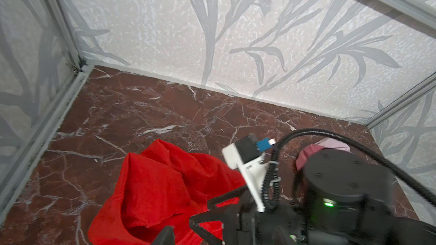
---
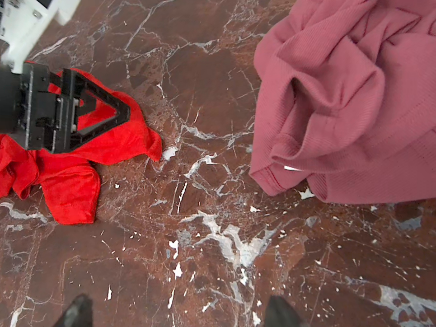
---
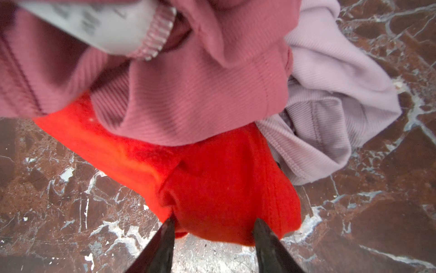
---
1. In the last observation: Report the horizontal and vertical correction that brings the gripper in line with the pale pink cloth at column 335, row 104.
10.4 centimeters right, then 5.3 centimeters up
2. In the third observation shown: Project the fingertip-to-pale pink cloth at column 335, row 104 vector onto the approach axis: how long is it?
6.2 centimeters
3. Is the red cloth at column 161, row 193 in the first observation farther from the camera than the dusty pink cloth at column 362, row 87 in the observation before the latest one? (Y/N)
Y
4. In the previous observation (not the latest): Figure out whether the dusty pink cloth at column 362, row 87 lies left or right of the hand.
right
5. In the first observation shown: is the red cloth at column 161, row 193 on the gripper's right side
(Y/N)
N
